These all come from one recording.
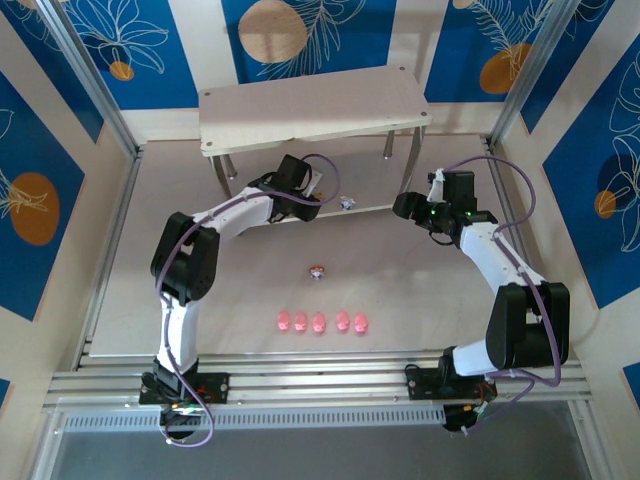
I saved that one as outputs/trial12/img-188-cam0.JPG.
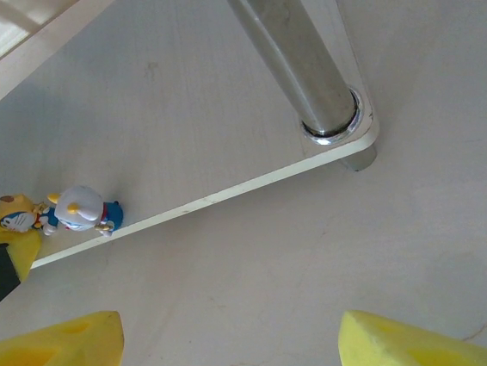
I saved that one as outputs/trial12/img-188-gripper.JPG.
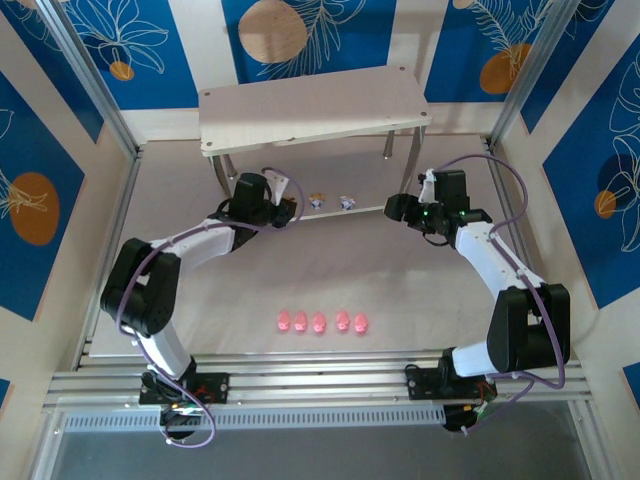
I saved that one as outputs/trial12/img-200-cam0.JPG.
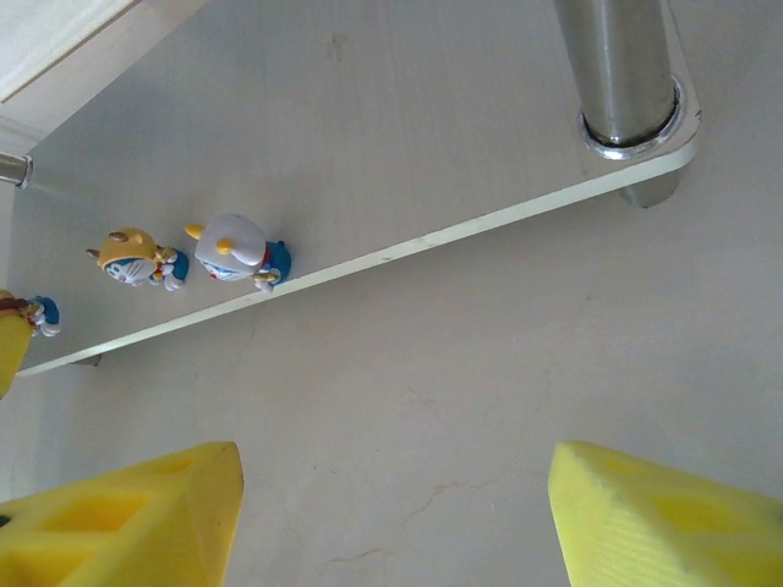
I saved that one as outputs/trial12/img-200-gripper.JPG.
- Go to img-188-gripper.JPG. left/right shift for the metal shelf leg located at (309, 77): right: 1.1 in
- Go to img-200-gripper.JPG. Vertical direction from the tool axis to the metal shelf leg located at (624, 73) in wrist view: up
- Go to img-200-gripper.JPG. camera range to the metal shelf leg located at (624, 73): 4.8 in
